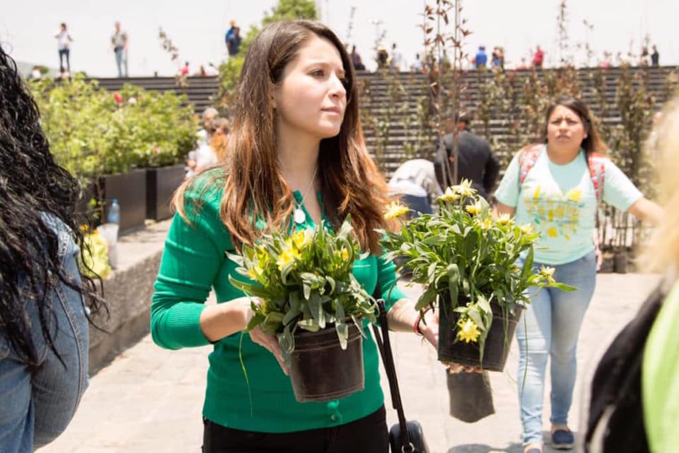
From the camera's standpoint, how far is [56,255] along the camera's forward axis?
6.05 feet

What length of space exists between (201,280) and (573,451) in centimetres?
319

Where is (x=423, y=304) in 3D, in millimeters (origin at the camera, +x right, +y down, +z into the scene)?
(235, 219, 2506)

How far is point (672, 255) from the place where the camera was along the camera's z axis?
3.80 feet

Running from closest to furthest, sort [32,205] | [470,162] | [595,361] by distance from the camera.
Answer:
[595,361] < [32,205] < [470,162]

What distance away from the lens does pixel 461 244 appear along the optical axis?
8.34 ft

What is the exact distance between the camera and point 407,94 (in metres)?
15.9

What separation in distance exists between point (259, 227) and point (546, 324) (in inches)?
106

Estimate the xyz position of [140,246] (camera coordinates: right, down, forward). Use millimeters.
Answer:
(-1903, 191, 8586)

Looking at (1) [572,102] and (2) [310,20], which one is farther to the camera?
(1) [572,102]

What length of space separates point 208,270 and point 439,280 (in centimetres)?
64

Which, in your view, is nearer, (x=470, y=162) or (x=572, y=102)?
(x=572, y=102)

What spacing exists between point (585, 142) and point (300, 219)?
308cm

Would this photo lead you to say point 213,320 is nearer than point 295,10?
Yes

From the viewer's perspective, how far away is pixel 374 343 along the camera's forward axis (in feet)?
8.66

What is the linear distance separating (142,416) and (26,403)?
3.85 m

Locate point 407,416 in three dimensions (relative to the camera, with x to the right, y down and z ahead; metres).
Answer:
(0.42, 1.18, 5.60)

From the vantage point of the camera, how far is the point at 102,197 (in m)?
10.0

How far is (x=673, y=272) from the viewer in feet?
3.78

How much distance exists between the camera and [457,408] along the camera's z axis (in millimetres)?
4375

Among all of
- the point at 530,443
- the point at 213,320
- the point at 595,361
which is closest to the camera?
the point at 595,361

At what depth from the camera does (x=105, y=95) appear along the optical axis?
13320 mm

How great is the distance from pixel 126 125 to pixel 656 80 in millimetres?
15077
